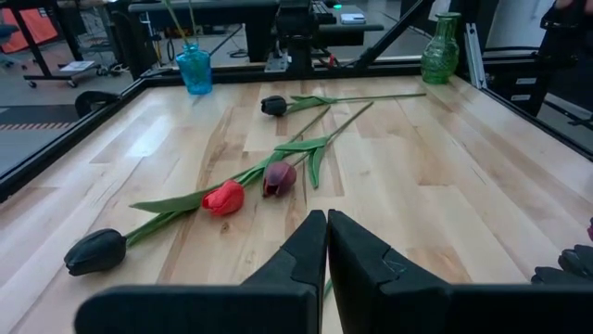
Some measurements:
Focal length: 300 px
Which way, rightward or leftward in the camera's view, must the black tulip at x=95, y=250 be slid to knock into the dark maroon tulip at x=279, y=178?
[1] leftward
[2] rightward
2
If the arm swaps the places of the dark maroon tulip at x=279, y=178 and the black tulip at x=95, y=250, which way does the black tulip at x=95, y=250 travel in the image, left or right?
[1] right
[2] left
1
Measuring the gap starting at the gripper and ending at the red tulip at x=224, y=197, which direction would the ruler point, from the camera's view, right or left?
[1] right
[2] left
2
